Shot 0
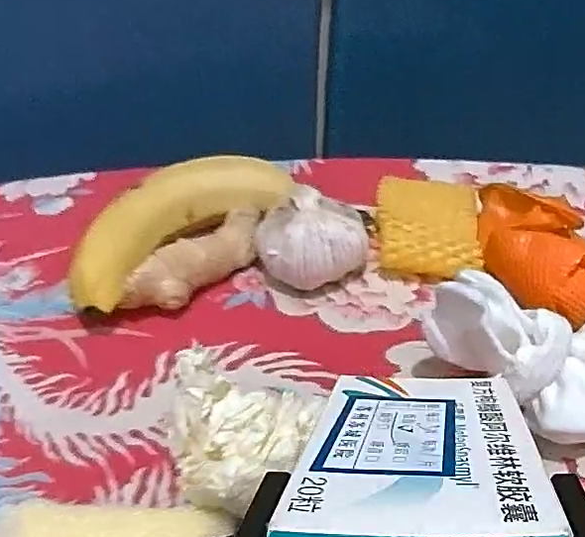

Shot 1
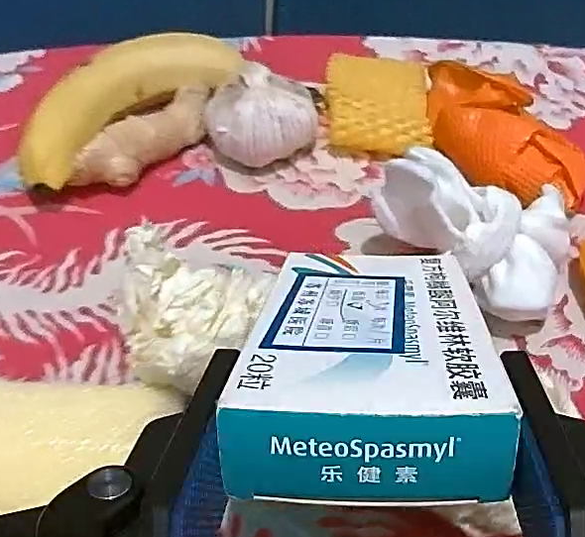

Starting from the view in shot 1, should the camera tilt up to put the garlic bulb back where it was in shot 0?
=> yes
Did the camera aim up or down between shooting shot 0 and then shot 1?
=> down
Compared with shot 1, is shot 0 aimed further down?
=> no
